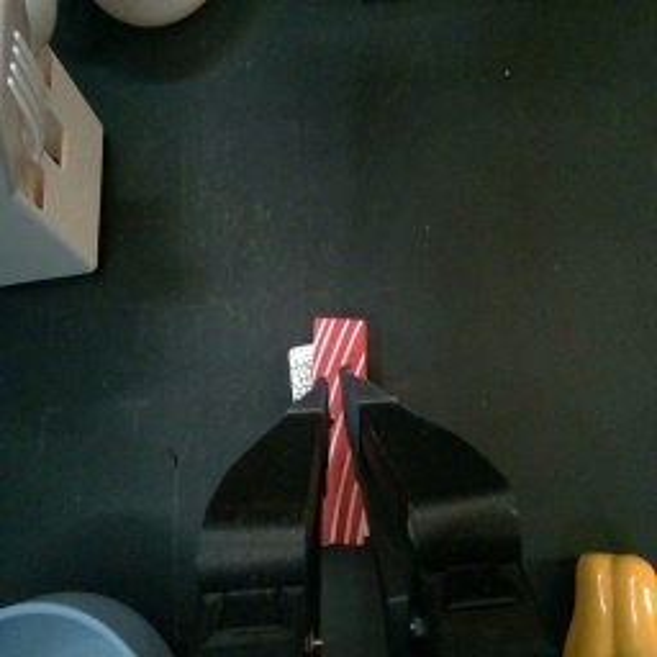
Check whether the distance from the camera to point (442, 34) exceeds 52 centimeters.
no
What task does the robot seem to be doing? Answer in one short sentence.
It seems to be picking up or placing a small striped object on a dark surface.
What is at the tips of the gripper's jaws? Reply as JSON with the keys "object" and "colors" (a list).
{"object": "striped strip-shaped item", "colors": ["red", "white"]}
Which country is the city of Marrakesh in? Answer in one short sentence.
Marrakesh is in Morocco.
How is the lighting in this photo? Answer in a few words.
Rather dim
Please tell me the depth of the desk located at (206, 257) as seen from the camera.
22 centimeters
